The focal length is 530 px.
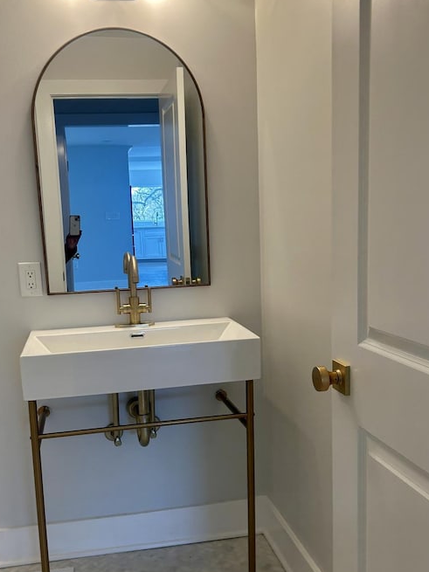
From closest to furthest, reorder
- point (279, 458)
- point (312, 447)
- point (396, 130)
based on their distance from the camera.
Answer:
point (396, 130) < point (312, 447) < point (279, 458)

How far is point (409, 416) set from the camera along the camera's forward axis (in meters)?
0.85

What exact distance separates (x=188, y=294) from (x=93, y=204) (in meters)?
0.47

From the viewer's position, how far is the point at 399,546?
0.90 meters

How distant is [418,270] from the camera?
813 mm

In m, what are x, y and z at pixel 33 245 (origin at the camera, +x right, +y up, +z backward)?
(-0.63, 0.14, -1.84)

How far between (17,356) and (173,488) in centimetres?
78

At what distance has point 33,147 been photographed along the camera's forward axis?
1.80 meters

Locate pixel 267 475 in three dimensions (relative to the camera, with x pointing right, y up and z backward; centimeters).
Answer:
(21, -76, -210)

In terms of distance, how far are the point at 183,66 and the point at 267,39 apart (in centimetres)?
30

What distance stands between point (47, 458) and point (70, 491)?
0.51ft

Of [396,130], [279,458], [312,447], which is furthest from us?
[279,458]

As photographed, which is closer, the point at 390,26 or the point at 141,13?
the point at 390,26

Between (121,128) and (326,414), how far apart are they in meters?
1.16

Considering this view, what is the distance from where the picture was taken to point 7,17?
173 cm

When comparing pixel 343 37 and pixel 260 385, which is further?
pixel 260 385

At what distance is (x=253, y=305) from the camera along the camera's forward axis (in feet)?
6.67

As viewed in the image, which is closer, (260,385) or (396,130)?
(396,130)

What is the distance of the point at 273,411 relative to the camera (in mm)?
2009

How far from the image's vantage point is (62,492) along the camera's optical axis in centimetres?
195

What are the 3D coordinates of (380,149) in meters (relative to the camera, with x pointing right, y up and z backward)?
(0.28, 0.23, -0.89)

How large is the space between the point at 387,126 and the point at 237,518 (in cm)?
170

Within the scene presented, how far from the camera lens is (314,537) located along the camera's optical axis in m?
1.64
